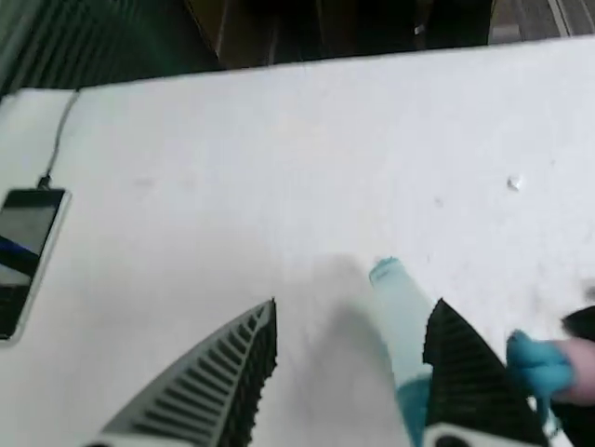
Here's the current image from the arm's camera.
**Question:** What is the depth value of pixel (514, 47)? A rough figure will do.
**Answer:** The depth is 43 cm.

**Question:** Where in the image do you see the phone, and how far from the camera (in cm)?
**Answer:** (27, 252), 43 cm

